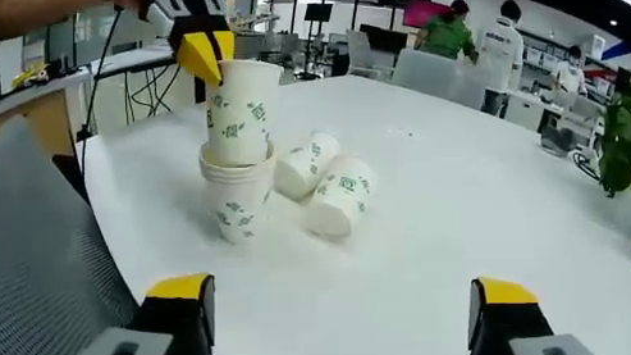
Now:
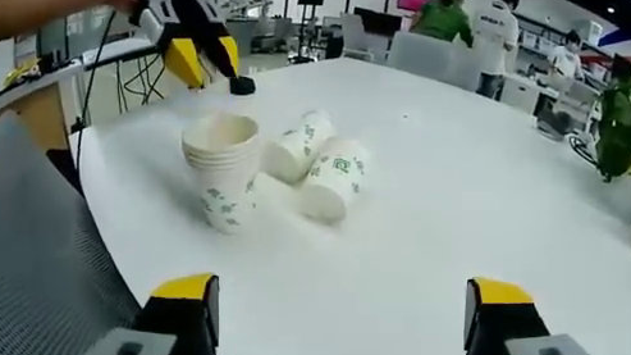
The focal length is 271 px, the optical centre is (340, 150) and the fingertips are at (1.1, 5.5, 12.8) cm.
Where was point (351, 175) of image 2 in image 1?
[357, 194]
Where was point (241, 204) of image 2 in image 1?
[250, 218]
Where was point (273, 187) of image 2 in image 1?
[280, 203]
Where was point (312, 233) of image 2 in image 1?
[319, 249]
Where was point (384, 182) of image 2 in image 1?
[390, 200]
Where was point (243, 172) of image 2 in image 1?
[253, 187]
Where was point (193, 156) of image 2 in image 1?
[208, 169]
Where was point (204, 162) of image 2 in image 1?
[216, 174]
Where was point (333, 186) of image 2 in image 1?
[339, 204]
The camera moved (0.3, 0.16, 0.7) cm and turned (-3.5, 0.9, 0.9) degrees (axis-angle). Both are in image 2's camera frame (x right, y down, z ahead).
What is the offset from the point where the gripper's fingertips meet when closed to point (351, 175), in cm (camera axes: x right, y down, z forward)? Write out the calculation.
In image 1: (357, 194)
Lens distortion: small
With the camera's turn undone = (357, 194) rotated by (3.5, -0.9, -0.9) degrees = (353, 177)
Parallax in x = 353 - 351 = 2 px, too small to triangulate
Depth by eye ~ 28.1 cm
Right of the camera = (x - centre x) * depth / focal length = (351 - 340) * 28.1 / 271 = 1.1 cm
Down from the camera = (y - centre y) * depth / focal length = (175 - 150) * 28.1 / 271 = 2.6 cm
From the fingertips = (right, down, depth) - fingertips = (1.1, 2.6, 28.1) - (1.1, 5.5, 12.8) = (0.0, -2.9, 15.3) cm
Would the fingertips close on that exact spot? no
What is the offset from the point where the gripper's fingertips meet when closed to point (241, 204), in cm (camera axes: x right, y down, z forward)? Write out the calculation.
In image 1: (250, 218)
Lens distortion: small
With the camera's turn undone = (250, 218) rotated by (3.5, -0.9, -0.9) degrees = (247, 202)
Parallax in x = 247 - 241 = 6 px, too small to triangulate
Depth by eye ~ 23.8 cm
Right of the camera ~ -9.3 cm
Down from the camera ~ 5.1 cm
From the fingertips = (right, down, depth) - fingertips = (-9.3, 5.1, 23.8) - (1.1, 5.5, 12.8) = (-10.4, -0.4, 11.0) cm
Would the fingertips close on that exact spot? no
